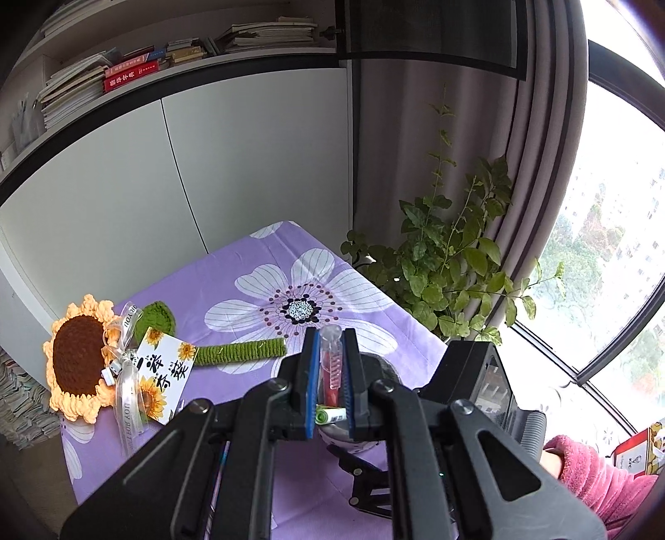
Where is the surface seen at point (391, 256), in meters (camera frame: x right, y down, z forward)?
(0.157, -0.042, 0.685)

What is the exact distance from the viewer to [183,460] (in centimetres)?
4.2

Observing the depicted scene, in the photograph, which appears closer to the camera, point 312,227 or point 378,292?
point 378,292

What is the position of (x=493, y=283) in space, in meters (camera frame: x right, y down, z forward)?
(0.412, 0.032, 0.571)

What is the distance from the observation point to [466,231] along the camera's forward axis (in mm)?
567

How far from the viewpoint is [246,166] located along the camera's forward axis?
1.956 feet

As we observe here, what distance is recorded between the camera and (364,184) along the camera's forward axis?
2.962 feet

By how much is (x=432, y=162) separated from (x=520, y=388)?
958 mm

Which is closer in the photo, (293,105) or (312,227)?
(293,105)

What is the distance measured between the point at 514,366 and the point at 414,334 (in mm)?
938

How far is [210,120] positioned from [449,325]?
757 millimetres

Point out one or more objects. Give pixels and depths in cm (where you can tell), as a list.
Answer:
- red pen (331, 369)
- leafy plant (449, 266): 58.9 cm
- crocheted sunflower (79, 361)

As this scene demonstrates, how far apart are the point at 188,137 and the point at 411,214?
1.726 feet

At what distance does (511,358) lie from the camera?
0.89 m

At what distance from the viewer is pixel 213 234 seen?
0.64 meters

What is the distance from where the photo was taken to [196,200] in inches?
21.83

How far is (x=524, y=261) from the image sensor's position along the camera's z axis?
0.56m

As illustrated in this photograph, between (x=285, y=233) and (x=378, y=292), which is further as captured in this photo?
(x=285, y=233)
